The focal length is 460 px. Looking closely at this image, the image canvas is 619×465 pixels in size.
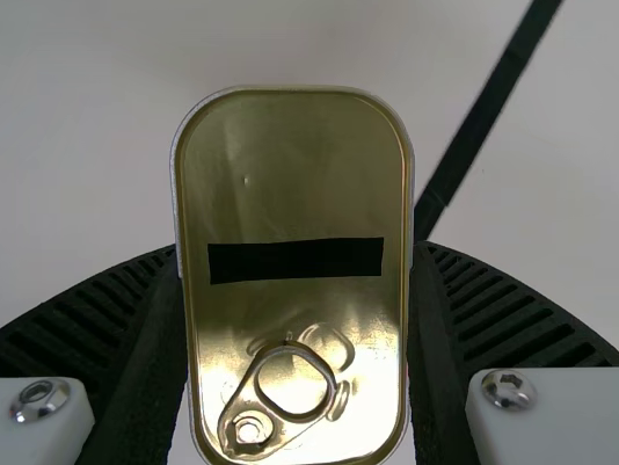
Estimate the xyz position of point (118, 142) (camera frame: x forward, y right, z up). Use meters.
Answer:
(0.245, -0.101, 0.048)

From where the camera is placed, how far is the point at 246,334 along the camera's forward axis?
109mm

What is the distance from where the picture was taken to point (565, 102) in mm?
282

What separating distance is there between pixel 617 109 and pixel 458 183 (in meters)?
0.12

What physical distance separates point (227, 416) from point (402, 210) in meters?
0.07

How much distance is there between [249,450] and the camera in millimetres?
112

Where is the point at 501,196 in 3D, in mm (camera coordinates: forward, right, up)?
(279, 120, 23)

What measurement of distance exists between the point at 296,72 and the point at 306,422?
0.20 metres

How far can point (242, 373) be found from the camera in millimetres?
110

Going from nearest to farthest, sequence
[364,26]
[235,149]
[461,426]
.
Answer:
1. [461,426]
2. [235,149]
3. [364,26]

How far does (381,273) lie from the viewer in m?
0.11

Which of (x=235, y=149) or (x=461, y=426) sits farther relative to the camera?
(x=235, y=149)

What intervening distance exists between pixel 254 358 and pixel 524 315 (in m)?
0.06

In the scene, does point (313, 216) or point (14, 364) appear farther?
point (313, 216)

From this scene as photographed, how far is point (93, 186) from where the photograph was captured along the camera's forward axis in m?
0.24

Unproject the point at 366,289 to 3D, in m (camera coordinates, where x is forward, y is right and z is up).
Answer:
(0.110, 0.014, -0.014)

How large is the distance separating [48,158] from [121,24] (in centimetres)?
8.0

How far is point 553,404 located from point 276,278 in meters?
0.06

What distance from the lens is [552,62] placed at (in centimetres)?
27.9

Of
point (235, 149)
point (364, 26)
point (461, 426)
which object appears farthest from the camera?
point (364, 26)

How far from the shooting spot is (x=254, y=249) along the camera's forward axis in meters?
0.11

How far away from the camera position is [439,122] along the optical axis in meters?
0.27
